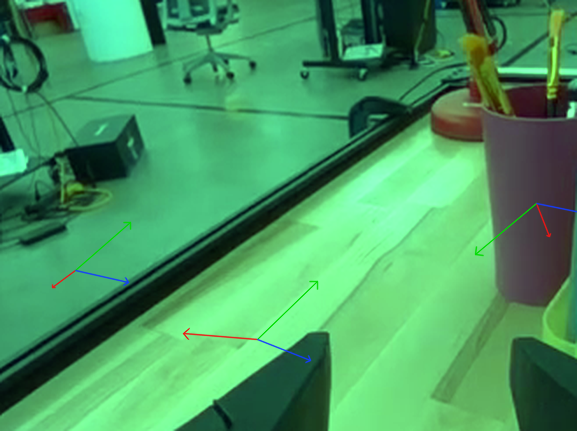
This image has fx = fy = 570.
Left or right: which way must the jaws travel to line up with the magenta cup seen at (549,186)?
right
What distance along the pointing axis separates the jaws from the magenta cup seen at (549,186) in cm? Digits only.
22.2
